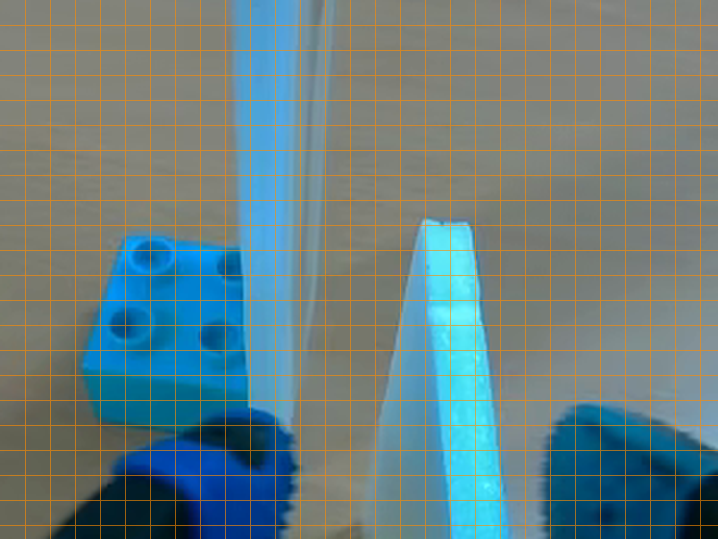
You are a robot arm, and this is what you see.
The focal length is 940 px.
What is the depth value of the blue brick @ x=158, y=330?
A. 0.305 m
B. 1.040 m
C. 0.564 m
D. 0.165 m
D.

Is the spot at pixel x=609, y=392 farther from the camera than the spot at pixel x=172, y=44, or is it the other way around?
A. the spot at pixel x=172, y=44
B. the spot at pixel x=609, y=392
A.

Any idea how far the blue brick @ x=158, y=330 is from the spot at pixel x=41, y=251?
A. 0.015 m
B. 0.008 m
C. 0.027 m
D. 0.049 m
D.

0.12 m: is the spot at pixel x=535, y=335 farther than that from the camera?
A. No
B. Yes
B.

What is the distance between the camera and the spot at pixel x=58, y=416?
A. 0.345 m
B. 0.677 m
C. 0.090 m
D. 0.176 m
D.

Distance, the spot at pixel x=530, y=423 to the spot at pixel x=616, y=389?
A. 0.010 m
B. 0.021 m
B.

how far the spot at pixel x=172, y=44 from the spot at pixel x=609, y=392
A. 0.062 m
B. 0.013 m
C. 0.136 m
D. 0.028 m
C.

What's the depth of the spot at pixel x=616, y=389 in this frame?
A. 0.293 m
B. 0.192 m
B.

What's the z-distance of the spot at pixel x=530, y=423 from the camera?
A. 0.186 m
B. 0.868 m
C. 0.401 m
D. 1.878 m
A.

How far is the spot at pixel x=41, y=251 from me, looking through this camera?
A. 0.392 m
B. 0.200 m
B.

